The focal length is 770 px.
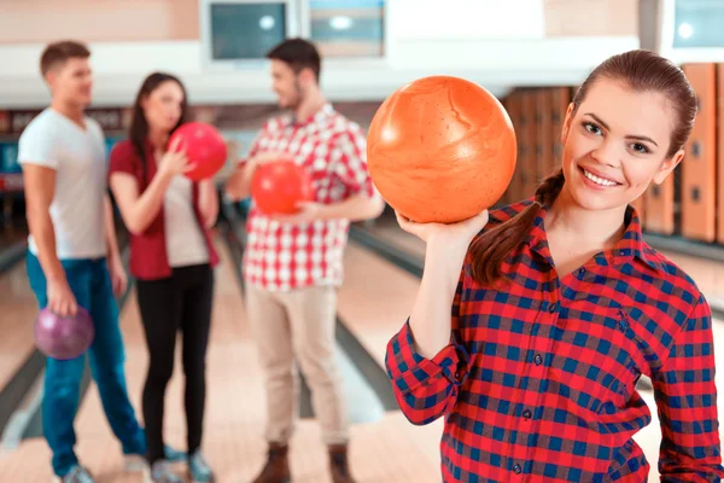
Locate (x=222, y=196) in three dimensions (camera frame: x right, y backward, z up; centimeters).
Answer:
(-194, -1067, 63)

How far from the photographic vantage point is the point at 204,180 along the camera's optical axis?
7.19 feet

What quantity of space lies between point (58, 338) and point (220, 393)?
125 centimetres

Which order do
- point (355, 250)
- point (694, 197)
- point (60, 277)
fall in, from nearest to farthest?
point (60, 277) → point (694, 197) → point (355, 250)

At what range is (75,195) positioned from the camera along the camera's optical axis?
2191 mm

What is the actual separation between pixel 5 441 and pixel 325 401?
1285mm

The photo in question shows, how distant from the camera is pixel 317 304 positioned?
219 cm

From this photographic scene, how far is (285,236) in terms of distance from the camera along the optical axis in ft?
7.22

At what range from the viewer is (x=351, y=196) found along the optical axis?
7.20ft

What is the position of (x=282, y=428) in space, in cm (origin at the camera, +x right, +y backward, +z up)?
(-24, -229, -56)

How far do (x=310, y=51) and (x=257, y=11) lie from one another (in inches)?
97.7

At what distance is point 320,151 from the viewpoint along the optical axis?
2186 mm

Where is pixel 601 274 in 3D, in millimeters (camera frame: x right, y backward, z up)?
(290, -928, -40)

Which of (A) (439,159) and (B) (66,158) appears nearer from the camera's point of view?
(A) (439,159)

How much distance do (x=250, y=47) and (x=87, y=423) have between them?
255 centimetres

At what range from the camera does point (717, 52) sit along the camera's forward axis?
3527mm

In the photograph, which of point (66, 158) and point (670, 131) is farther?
point (66, 158)

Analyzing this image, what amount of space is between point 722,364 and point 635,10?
3.02 m

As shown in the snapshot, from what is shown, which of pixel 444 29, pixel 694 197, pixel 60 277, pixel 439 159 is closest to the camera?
pixel 439 159

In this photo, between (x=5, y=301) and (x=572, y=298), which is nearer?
(x=572, y=298)

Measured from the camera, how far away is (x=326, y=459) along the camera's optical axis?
2520 millimetres

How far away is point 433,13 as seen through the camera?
4.74m

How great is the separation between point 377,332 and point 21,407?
1792 mm
